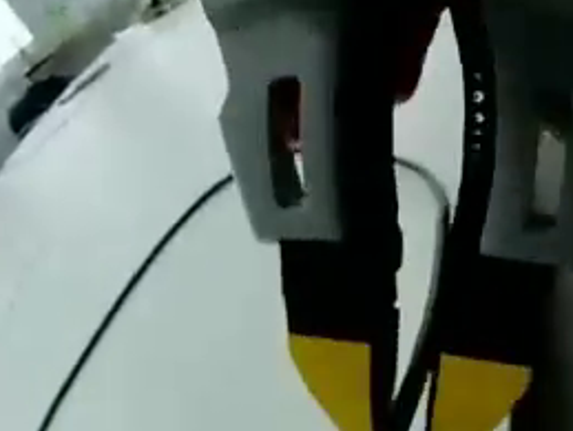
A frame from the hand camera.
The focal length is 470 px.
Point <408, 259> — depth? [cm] 28.3
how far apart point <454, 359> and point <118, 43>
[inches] 61.2
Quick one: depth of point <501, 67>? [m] 0.072
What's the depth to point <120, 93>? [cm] 88.2
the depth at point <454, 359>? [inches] 3.5
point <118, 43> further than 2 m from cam nope
